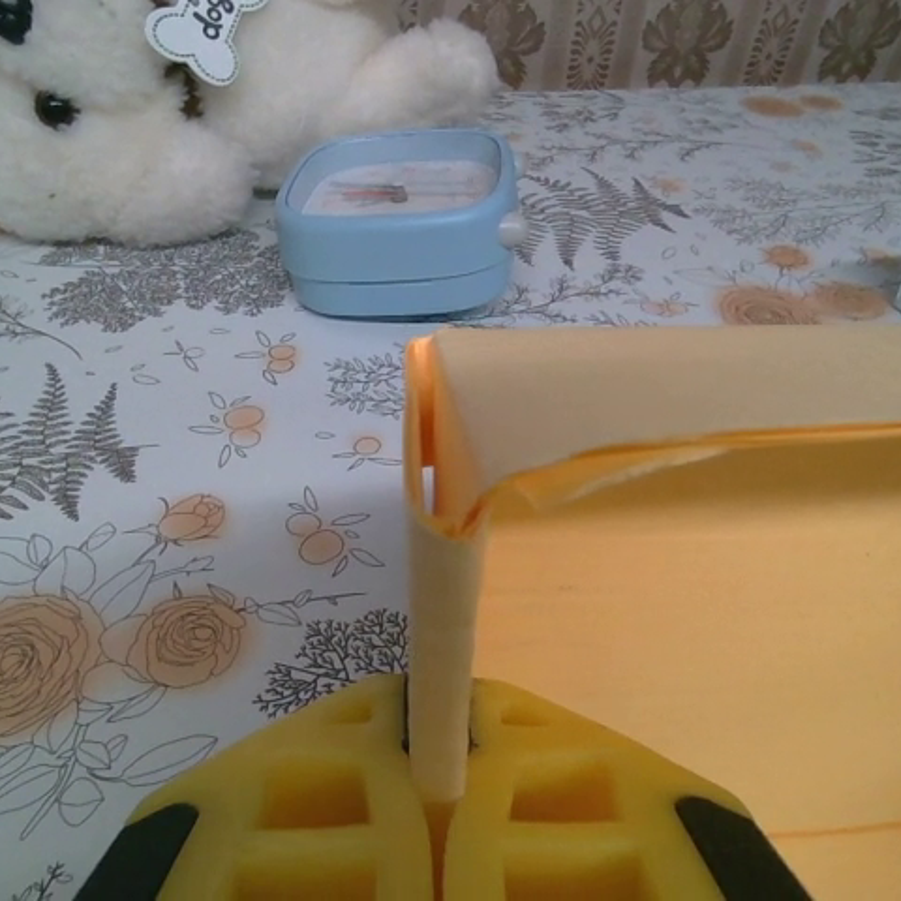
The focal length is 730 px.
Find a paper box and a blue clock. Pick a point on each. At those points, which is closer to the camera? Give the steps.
Paper box: pixel (731, 543), depth: about 10.7 cm
Blue clock: pixel (402, 226), depth: about 24.9 cm
Depths: 10.7 < 24.9
Answer: paper box
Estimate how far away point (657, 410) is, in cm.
6.4
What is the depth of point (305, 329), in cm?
27.9
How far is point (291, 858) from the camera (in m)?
0.06
